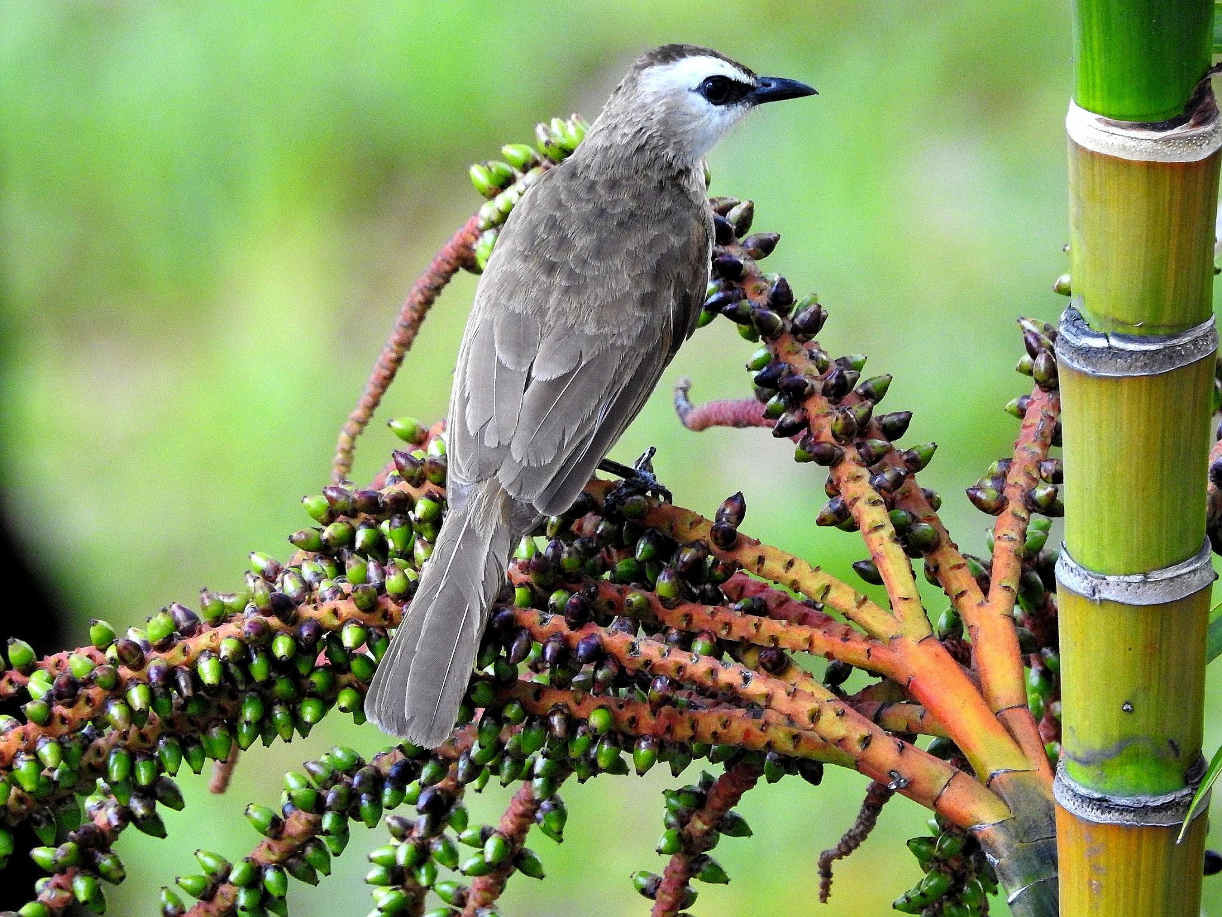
the bird @ 566,352 estimated length (inches) = 7.5
